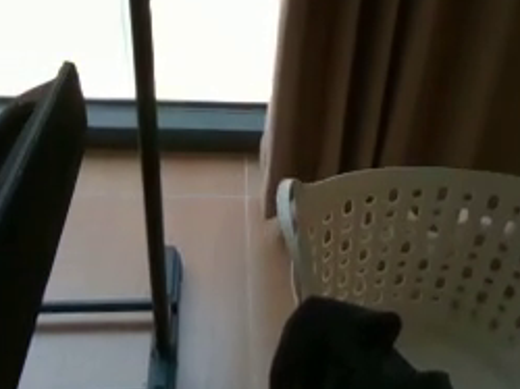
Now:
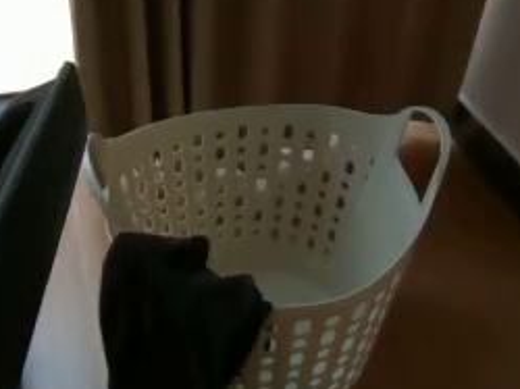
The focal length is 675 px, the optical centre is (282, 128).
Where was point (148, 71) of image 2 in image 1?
[347, 107]
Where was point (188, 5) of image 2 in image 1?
[401, 45]
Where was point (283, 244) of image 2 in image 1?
[463, 318]
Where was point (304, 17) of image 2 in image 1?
out of view
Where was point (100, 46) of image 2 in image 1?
[303, 75]
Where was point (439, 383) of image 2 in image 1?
out of view
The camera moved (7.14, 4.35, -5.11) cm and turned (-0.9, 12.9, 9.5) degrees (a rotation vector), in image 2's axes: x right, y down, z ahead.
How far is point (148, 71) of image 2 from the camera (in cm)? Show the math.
Same point in image 1: (347, 107)
Lens distortion: small
With the camera's turn undone = (347, 107) rotated by (0.9, -12.9, -9.5) degrees = (190, 98)
Shift in x = 190 - 148 = 42 px
Pixels from centre = 190 - 282 = -92 px
Depth = (focal length * move right - pixels from centre * move ahead) / shift = (675 * 7.14 - (-92) * (-5.11)) / 42 = (4819.5 - 470.12) / 42 = 4349.38 / 42 = 103.6 cm
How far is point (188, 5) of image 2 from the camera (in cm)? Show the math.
Same point in image 1: (401, 45)
Lens distortion: small
With the camera's turn undone = (401, 45) rotated by (0.9, -12.9, -9.5) degrees = (233, 29)
Shift in x = 233 - 188 = 45 px
Pixels from centre = 233 - 282 = -49 px
Depth = (focal length * move right - pixels from centre * move ahead) / shift = (675 * 7.14 - (-49) * (-5.11)) / 45 = (4819.5 - 250.39) / 45 = 4569.11 / 45 = 101.5 cm
